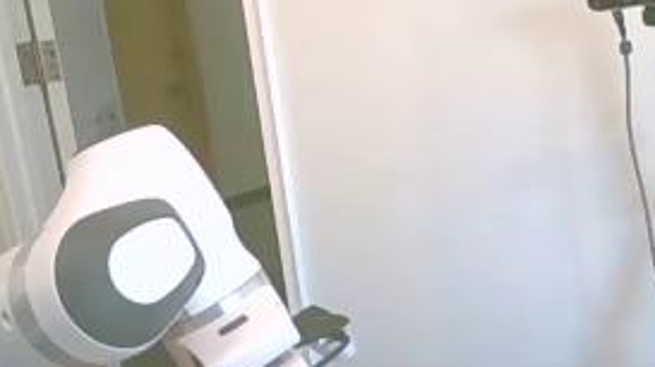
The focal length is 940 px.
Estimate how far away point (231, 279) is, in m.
0.64
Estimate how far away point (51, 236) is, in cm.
56.6
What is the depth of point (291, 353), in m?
0.62
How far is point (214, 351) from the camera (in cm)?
61.3
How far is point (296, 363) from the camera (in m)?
0.61
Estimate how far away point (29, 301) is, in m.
0.56
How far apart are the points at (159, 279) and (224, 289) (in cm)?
7.2
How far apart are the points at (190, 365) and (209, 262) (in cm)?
7.3
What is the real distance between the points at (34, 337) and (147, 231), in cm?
9.3
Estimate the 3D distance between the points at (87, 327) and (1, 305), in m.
0.07
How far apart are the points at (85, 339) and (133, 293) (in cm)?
3.8
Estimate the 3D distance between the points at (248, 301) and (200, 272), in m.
0.05
